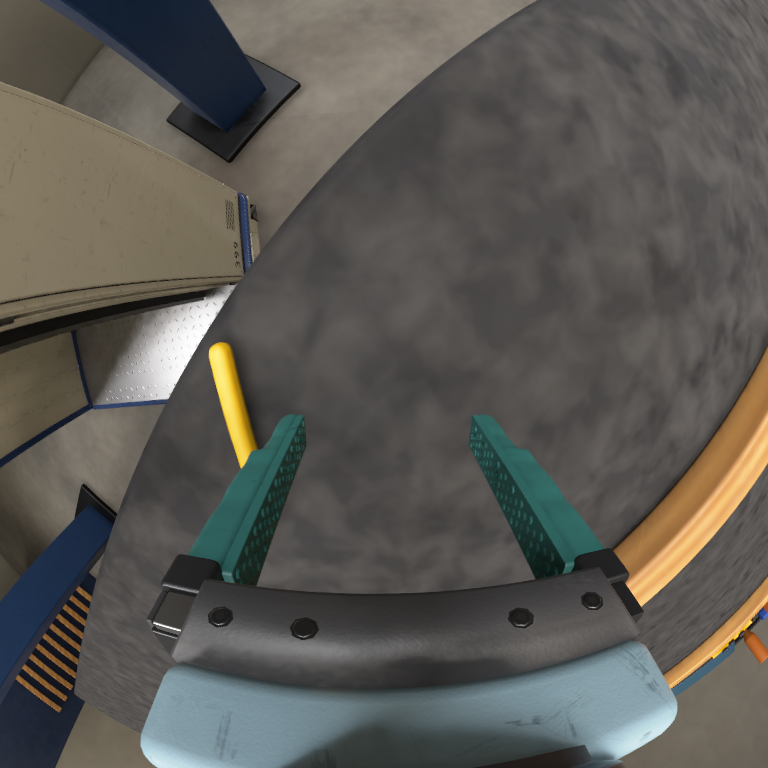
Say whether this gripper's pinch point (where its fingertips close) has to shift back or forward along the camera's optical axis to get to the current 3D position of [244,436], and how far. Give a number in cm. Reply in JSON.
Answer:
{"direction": "forward", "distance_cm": 8.0}

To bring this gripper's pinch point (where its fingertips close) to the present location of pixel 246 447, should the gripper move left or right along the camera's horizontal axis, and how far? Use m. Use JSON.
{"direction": "left", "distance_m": 0.107}

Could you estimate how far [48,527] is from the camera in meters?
1.384

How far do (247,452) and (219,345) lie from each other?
8.4 cm

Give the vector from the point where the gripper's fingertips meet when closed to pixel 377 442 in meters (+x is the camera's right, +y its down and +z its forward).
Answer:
(-0.007, 0.023, 0.101)

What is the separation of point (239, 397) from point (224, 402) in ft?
0.039

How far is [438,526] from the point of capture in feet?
0.972

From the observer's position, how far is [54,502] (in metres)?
1.313

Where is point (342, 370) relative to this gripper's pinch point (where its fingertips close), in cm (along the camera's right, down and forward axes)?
(-3.2, -3.3, 8.3)

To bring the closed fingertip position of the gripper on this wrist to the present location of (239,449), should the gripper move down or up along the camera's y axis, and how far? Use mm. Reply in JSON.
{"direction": "down", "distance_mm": 28}

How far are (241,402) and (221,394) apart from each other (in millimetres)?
16

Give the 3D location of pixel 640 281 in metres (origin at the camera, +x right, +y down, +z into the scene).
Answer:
(0.220, -0.088, 0.232)

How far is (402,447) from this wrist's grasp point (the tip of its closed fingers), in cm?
10.8

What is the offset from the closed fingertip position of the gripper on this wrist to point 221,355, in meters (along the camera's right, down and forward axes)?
(-0.117, -0.043, 0.060)

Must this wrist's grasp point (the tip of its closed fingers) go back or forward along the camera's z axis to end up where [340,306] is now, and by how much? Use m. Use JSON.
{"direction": "forward", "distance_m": 0.069}

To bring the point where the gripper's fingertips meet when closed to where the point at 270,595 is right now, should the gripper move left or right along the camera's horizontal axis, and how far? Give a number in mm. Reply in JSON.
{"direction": "left", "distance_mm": 23}

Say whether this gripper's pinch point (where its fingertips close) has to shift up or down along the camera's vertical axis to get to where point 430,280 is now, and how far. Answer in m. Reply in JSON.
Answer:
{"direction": "up", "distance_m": 0.094}

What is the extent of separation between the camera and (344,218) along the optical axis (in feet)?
0.713

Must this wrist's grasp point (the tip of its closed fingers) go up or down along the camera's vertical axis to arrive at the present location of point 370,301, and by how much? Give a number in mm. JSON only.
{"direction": "up", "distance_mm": 80}

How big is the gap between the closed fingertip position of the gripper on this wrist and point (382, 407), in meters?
0.093
